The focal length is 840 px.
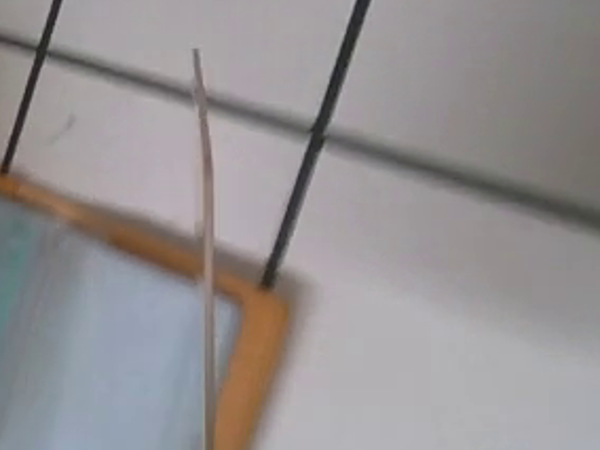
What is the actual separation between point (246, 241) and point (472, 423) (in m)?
0.073

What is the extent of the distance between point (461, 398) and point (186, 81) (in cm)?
11.4

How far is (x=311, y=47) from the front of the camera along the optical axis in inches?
8.85

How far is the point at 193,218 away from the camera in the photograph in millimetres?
235

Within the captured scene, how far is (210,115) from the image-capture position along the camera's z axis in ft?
0.770

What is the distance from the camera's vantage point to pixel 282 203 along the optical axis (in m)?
0.225

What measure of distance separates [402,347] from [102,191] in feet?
0.328

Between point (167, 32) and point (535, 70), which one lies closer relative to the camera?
point (535, 70)

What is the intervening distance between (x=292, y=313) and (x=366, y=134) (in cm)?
5.0

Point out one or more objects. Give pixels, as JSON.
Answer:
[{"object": "thin pale card", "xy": [210, 330]}]

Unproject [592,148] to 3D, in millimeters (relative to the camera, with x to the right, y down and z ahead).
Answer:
(66, -17, 198)

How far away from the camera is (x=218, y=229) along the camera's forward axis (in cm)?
23.1

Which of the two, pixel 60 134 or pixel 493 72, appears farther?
pixel 60 134

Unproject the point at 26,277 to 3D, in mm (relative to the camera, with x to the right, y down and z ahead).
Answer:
(-83, 16, 246)

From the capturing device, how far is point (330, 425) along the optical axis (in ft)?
0.708

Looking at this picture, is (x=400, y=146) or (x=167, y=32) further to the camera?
(x=167, y=32)

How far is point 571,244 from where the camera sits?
0.650 ft

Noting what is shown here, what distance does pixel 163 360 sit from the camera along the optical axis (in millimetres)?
226
